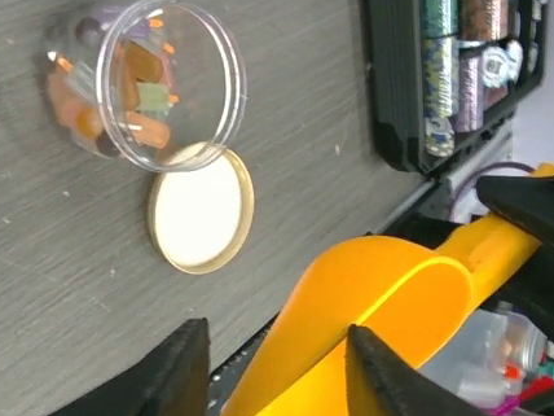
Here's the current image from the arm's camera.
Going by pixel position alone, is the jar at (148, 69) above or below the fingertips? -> The jar at (148, 69) appears above the fingertips in the image.
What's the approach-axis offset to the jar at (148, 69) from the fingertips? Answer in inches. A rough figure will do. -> That'd be 7 inches.
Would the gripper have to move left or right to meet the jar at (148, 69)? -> It's left for the jar at (148, 69).
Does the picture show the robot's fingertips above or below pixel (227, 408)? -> The robot's fingertips appear above pixel (227, 408) in the picture.
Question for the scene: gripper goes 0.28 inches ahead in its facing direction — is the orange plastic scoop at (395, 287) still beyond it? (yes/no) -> yes
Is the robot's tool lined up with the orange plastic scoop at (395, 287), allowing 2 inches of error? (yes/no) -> yes
